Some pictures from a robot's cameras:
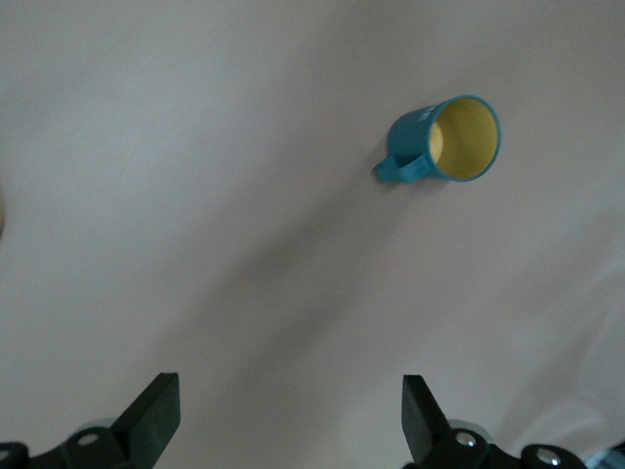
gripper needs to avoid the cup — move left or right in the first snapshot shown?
Left
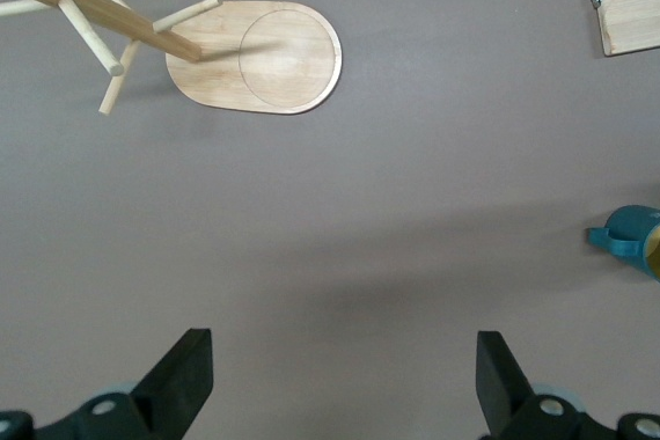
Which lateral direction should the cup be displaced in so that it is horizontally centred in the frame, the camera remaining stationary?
Left
